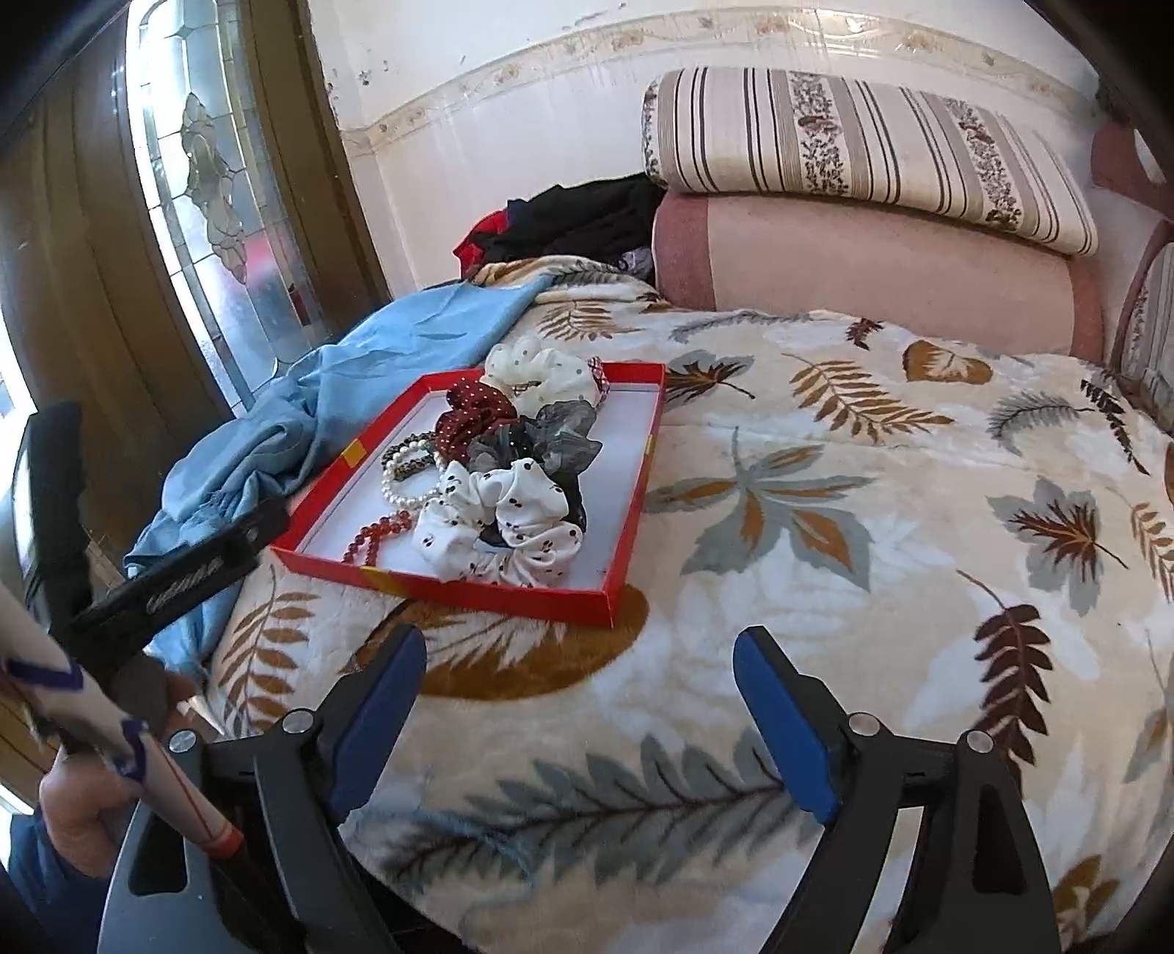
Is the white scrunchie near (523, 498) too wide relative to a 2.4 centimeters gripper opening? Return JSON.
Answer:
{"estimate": true}
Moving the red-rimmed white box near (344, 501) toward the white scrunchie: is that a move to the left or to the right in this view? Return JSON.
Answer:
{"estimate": "right"}
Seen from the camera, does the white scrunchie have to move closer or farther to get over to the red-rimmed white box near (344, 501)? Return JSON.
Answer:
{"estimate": "farther"}
